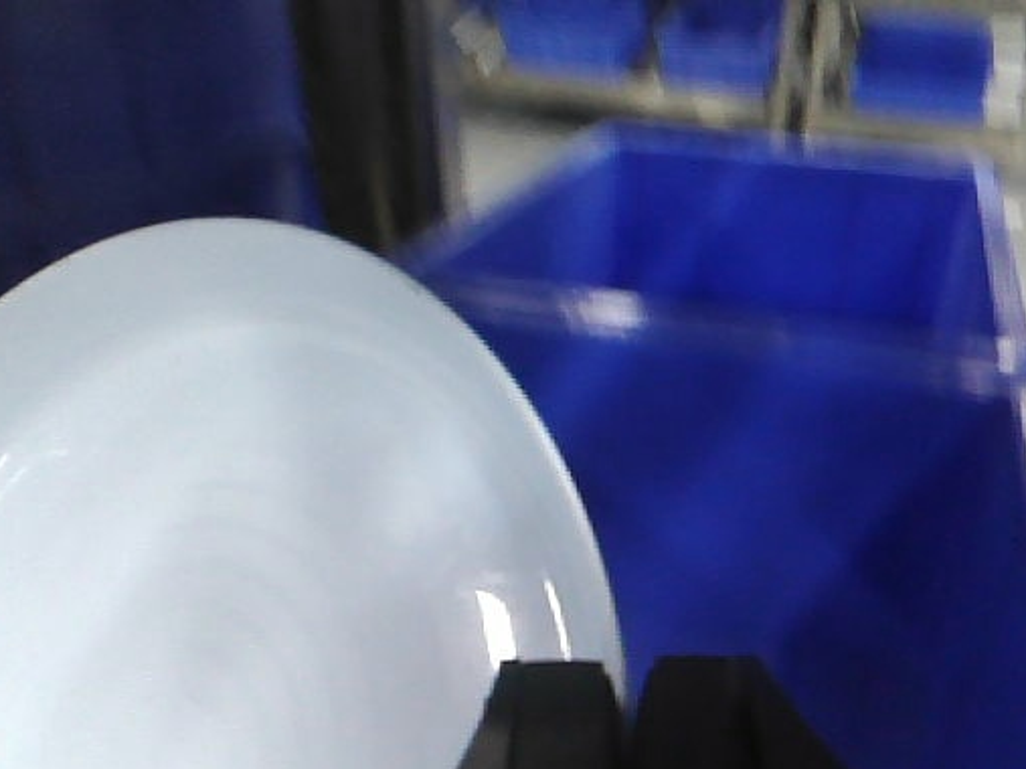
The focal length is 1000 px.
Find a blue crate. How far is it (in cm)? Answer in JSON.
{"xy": [672, 223], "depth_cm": 90.1}
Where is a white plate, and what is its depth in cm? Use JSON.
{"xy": [278, 515], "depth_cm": 16.7}
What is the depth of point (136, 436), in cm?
17.7
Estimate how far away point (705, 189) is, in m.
0.885
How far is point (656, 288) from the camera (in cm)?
91.9
